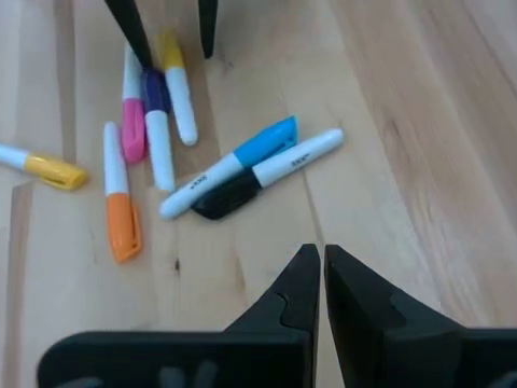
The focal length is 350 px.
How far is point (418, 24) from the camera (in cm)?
20.9
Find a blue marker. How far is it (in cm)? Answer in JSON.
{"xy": [277, 138], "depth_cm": 18.7}
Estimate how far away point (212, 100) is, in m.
0.21
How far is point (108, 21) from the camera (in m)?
0.25
